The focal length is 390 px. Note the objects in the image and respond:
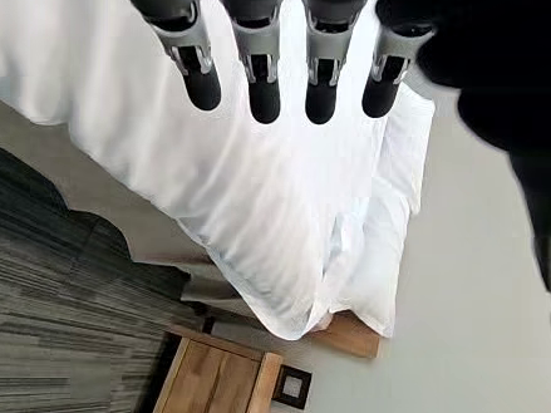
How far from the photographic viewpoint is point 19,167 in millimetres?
777

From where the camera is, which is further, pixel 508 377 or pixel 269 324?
pixel 508 377

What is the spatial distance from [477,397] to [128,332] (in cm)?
111.2

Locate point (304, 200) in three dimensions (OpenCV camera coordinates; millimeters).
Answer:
(41, -9, 552)

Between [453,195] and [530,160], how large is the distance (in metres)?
1.605

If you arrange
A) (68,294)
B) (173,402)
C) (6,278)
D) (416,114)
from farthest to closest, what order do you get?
(416,114), (173,402), (68,294), (6,278)

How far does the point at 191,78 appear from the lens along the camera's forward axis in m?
0.149

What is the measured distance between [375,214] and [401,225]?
0.129 meters

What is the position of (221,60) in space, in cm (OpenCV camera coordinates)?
(-4.0, -11.0, 30.1)

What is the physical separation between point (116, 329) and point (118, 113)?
3.180 feet

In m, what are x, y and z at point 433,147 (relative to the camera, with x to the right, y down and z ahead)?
(0.685, -0.256, 1.635)

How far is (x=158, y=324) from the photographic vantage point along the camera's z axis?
4.182 feet

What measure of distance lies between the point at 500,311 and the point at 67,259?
4.412 ft

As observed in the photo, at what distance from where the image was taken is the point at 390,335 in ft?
4.533

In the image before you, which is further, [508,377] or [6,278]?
[508,377]

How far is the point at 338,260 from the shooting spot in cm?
92.4

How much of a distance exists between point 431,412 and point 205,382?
0.738 meters

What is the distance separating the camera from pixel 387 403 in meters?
1.302

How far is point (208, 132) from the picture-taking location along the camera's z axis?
1.063ft

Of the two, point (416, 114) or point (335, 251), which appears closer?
point (335, 251)

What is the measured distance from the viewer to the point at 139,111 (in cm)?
27.8

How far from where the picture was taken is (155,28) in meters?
0.118

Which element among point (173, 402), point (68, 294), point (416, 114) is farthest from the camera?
point (416, 114)
